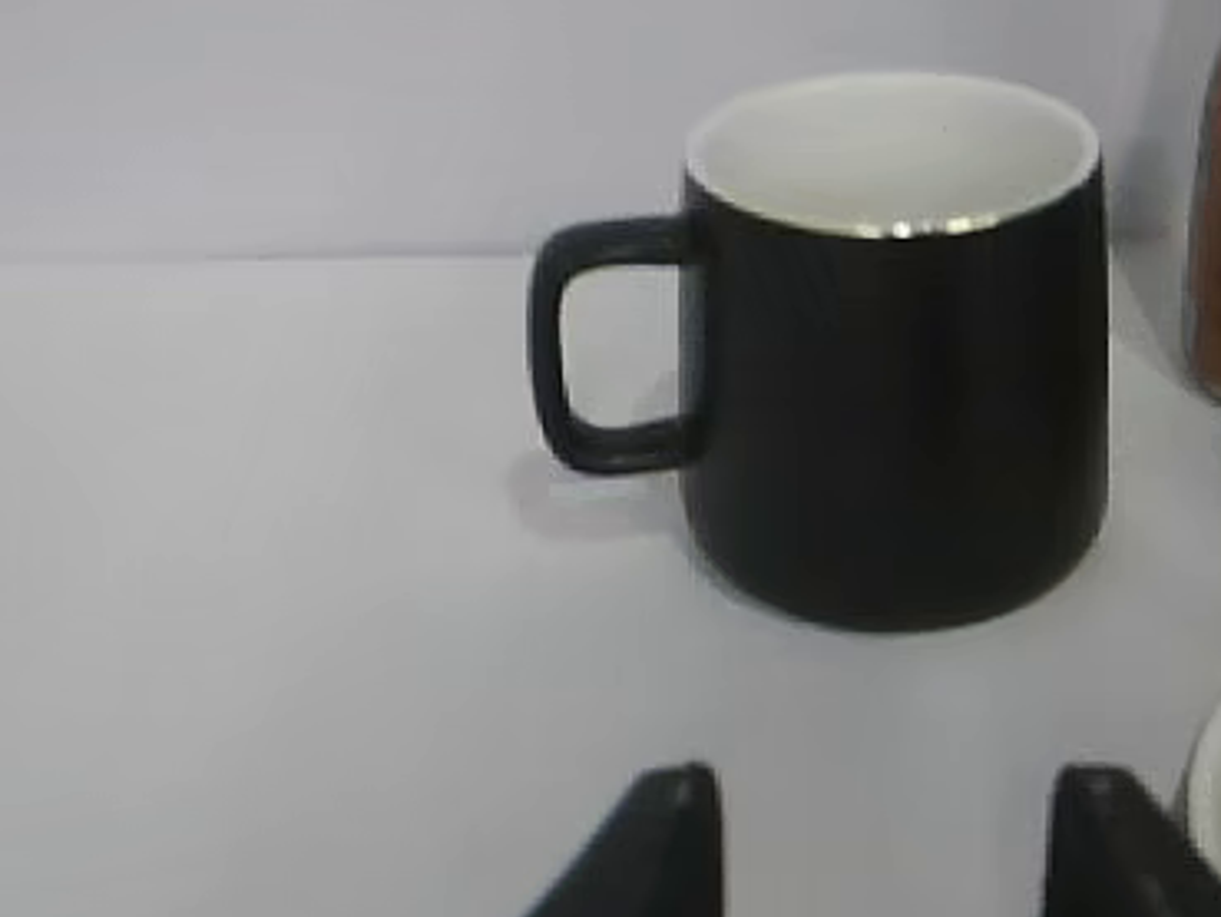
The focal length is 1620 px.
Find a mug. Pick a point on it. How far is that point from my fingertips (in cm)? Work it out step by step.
Where the fingertips would meet: at (871, 877), depth ≈ 12.0 cm
Mug: at (881, 445), depth ≈ 29.6 cm
Forward = object depth - fingertip depth = 29.6 - 12.0 = 17.6 cm
Right of the fingertips ≈ 0.5 cm
Down from the fingertips ≈ -3.2 cm
Straight-line distance = √(forward² + right² + down²) = √(17.6² + 0.5² + (-3.2)²) = 17.9 cm
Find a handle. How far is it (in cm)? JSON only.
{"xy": [636, 240], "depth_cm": 30.7}
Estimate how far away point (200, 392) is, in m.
0.40
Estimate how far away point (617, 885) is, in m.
0.10
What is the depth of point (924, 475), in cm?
29.9
